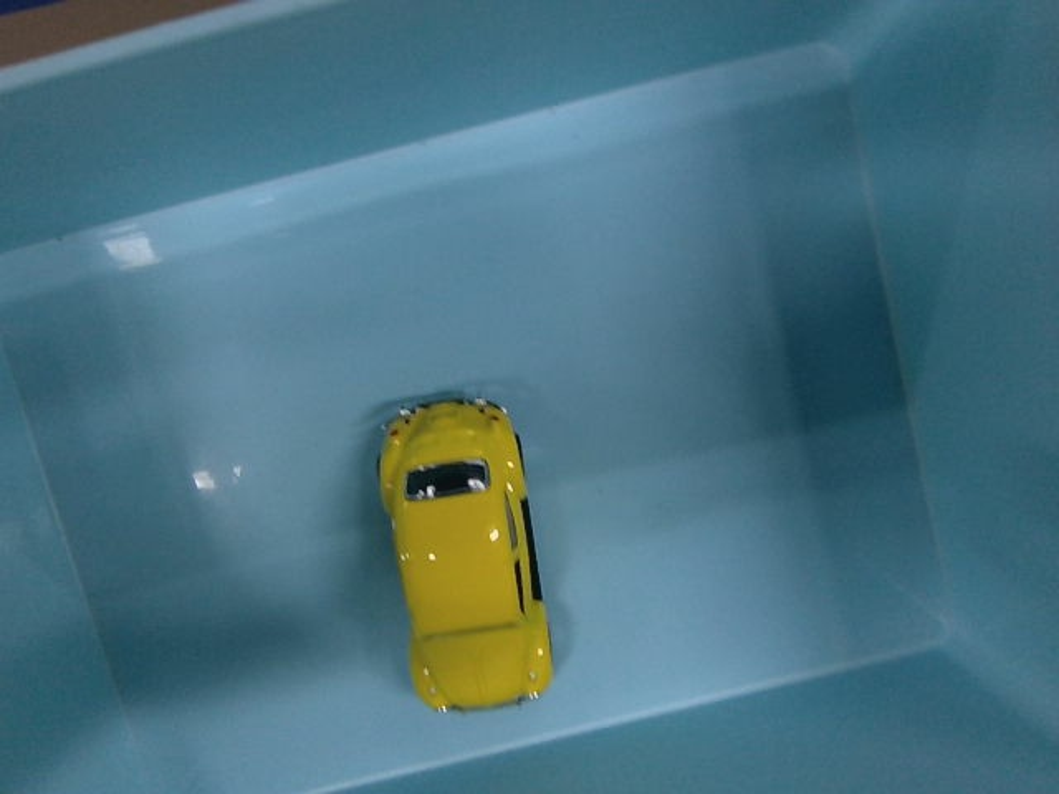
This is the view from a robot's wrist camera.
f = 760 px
To grasp the yellow beetle toy car, what opening width is needed?
1) 1.2 cm
2) 0.6 cm
3) 2.3 cm
4) 4.3 cm
4
Actual length of the yellow beetle toy car, please.
1) 6.1 cm
2) 10.1 cm
2
Let me know the depth of the yellow beetle toy car.
1) 7.8 cm
2) 23.3 cm
3) 13.5 cm
4) 4.5 cm
2
